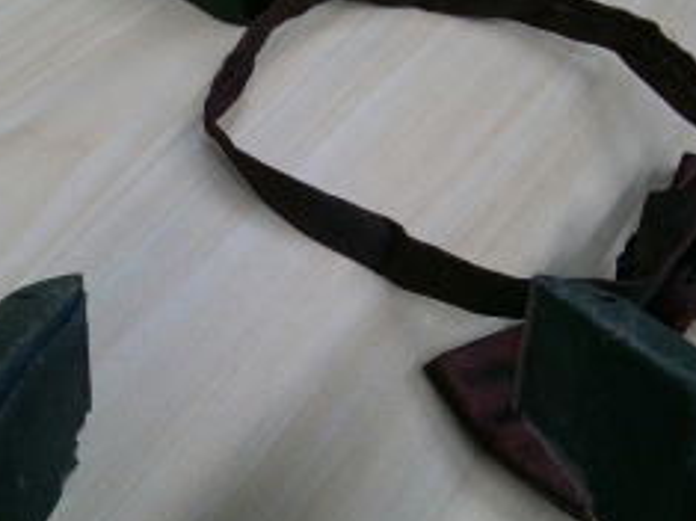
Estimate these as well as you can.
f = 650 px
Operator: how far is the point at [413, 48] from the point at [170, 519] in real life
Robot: Just about 16.3 cm.
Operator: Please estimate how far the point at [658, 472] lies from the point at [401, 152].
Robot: About 13.3 cm.
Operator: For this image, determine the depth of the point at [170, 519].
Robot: The point at [170, 519] sits about 13.5 cm away.
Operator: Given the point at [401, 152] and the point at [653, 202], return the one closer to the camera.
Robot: The closer one is the point at [653, 202].
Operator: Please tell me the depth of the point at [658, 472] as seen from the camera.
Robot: 7.7 cm or so.
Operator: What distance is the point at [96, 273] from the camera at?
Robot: It's about 15.9 cm away.
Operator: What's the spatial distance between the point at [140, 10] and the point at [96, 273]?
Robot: About 9.9 cm.
